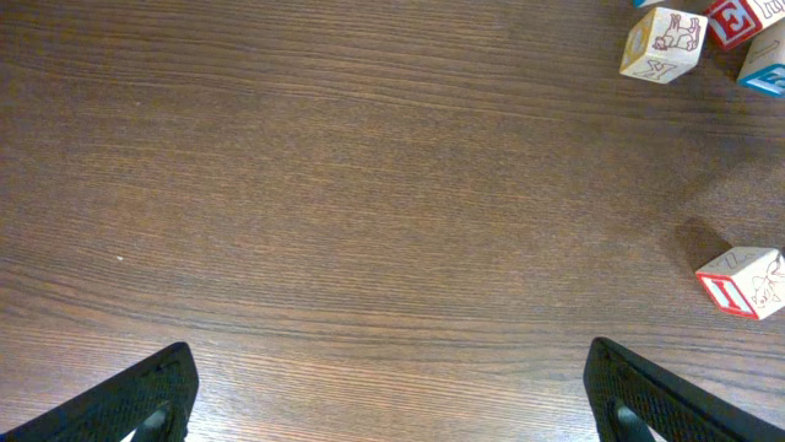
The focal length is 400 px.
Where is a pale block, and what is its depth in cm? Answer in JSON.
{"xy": [742, 276], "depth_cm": 22.9}
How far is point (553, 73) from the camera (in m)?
0.266
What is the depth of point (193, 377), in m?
0.094
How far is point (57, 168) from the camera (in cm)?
27.7
